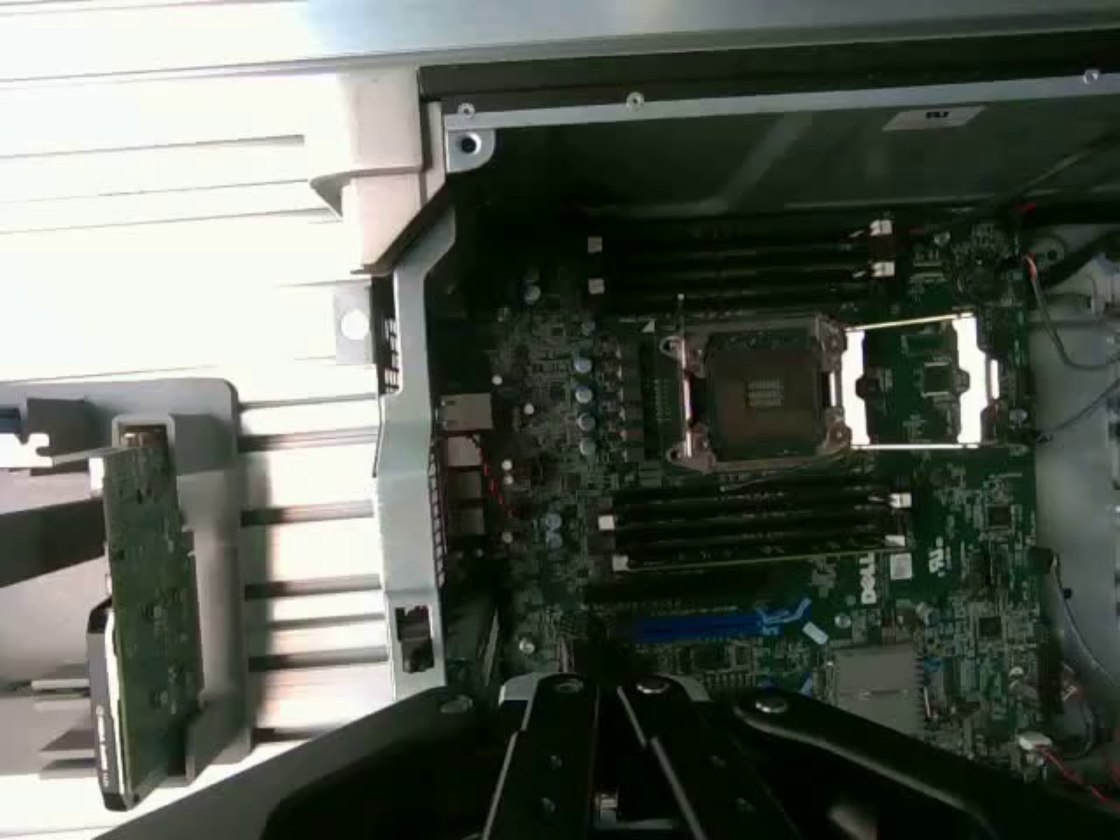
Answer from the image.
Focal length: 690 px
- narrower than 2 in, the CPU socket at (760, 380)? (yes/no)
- no
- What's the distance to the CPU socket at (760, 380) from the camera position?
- The z-distance from the camera to the CPU socket at (760, 380) is 0.352 m.
